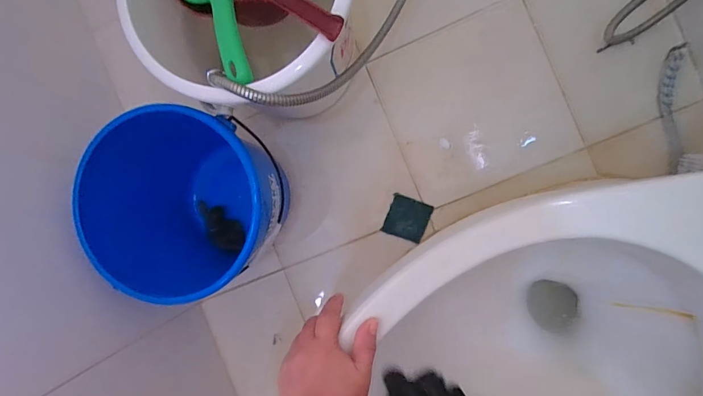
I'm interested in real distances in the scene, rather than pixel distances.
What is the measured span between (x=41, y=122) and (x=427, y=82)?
725mm

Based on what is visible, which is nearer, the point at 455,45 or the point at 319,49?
the point at 319,49

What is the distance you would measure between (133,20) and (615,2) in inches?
29.07

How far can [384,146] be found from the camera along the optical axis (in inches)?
27.72

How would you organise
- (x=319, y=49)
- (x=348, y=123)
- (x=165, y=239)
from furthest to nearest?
(x=348, y=123)
(x=165, y=239)
(x=319, y=49)

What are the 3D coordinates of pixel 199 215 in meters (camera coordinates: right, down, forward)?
(-0.278, 0.032, 0.685)

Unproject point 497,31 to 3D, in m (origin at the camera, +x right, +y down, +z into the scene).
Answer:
(0.253, -0.288, 0.643)

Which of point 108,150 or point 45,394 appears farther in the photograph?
point 108,150

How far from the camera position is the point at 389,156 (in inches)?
27.70

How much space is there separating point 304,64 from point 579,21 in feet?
1.731

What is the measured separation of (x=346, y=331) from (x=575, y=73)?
0.622m

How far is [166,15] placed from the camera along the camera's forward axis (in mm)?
525

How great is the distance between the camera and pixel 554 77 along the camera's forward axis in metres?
0.664

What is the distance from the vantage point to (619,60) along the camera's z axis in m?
0.646

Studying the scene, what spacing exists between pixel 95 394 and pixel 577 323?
65.4 cm

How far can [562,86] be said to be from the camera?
66.6 centimetres

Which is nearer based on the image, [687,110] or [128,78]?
[687,110]

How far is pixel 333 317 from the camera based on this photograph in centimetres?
34.5

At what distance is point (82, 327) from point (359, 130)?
20.55 inches

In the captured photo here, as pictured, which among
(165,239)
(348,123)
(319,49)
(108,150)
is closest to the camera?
(319,49)

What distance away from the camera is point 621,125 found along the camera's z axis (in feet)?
2.102

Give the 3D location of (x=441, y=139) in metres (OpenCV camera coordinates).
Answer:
(0.166, -0.107, 0.687)

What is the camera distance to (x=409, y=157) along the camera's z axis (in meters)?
0.698
